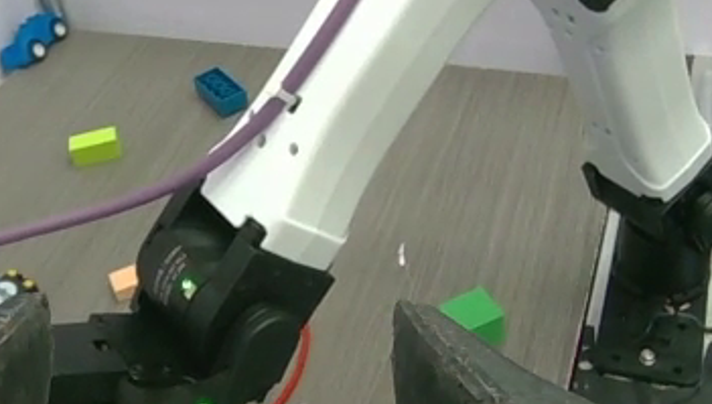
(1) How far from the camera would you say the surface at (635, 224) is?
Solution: Roughly 63.3 centimeters
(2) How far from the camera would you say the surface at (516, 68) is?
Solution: Roughly 96.3 centimeters
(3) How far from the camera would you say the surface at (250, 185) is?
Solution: Roughly 38.3 centimeters
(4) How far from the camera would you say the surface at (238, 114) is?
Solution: Roughly 93.0 centimeters
